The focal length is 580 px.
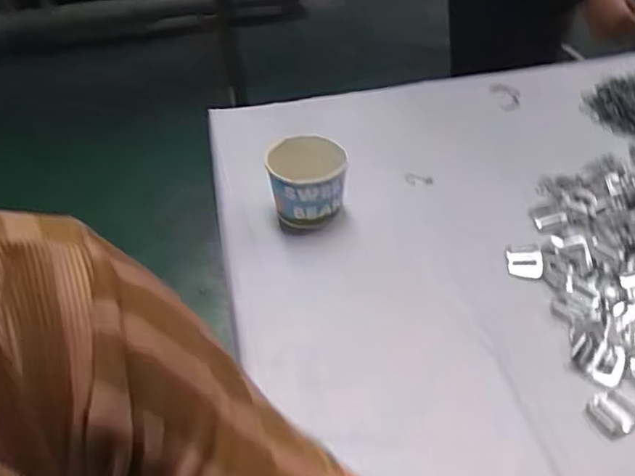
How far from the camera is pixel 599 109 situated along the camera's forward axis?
2.701 feet

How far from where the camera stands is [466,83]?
2.994 feet

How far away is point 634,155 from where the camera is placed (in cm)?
75.6

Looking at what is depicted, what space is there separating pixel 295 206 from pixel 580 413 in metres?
0.355

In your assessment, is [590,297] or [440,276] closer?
[590,297]

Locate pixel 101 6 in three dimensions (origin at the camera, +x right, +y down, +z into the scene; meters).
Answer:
(-0.911, -0.979, 2.490)

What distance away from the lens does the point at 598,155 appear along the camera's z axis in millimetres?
791

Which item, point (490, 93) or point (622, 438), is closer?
point (622, 438)

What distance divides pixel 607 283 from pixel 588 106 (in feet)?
1.222

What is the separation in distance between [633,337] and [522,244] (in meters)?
0.160

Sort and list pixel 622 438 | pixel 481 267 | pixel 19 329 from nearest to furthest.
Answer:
pixel 19 329, pixel 622 438, pixel 481 267

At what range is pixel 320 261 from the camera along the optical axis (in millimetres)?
767

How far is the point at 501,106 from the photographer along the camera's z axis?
2.872ft

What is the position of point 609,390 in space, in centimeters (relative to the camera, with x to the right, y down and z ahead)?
(25.9, 13.5, 50.0)

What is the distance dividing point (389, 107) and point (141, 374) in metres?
0.770

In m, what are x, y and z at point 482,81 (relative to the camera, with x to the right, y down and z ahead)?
(0.266, -0.251, 0.917)

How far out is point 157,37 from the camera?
8.800 ft

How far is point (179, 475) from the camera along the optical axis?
21.2cm

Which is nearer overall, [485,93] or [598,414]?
[598,414]

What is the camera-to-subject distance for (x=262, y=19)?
264.3 centimetres

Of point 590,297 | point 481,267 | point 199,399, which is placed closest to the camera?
point 199,399
